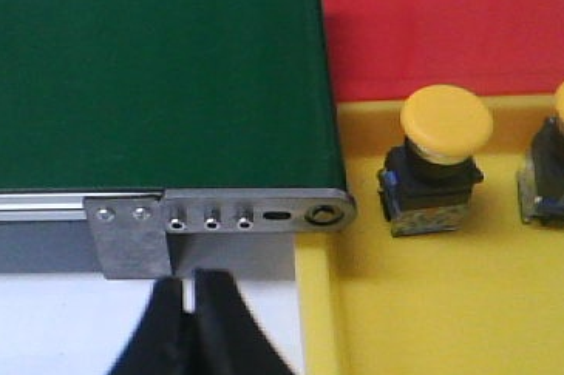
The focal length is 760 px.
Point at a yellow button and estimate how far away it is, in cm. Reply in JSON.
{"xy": [444, 118], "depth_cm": 32.3}
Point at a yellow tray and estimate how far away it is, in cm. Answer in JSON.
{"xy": [502, 354], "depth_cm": 33.5}
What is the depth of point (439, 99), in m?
0.33
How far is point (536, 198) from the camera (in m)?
0.36
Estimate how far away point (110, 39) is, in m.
0.37
